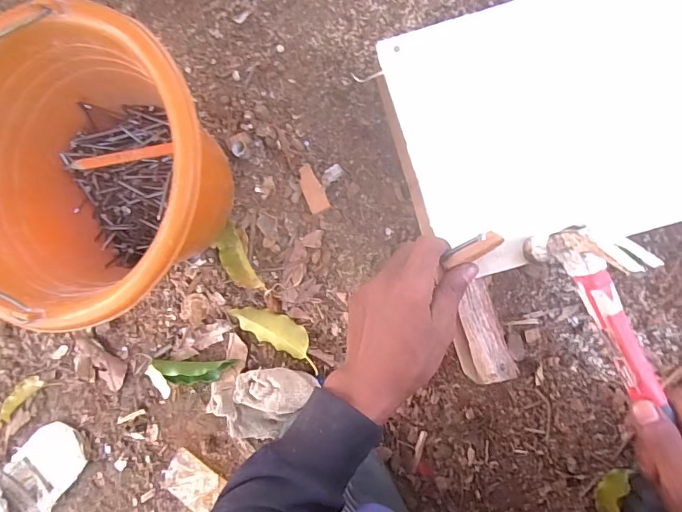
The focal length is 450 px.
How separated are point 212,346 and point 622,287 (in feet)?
1.38

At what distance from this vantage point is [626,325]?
0.32 metres

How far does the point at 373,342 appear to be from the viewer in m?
0.33

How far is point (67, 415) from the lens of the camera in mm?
526

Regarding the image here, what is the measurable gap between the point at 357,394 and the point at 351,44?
0.35 m

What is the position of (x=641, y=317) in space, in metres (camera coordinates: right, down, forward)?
(0.277, 0.057, 0.411)

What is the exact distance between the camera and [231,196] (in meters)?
0.47

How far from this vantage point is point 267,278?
48.0 cm

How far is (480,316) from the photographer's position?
0.38 metres

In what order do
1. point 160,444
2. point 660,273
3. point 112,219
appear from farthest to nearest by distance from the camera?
1. point 160,444
2. point 112,219
3. point 660,273

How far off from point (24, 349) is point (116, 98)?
1.072ft

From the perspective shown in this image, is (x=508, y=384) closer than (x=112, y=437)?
Yes

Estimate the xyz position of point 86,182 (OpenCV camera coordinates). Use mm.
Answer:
(-259, -75, 453)

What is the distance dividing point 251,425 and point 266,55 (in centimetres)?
38.8

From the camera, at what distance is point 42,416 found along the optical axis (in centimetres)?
53.8

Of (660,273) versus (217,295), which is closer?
(660,273)

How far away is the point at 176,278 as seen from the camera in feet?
1.62

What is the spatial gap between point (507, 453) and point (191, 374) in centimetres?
32.9

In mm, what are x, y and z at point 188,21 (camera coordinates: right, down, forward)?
(-166, -255, 485)

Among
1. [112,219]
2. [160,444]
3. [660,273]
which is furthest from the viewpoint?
[160,444]

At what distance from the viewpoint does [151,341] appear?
0.51m

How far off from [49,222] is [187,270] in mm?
138

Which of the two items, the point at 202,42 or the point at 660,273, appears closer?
the point at 660,273
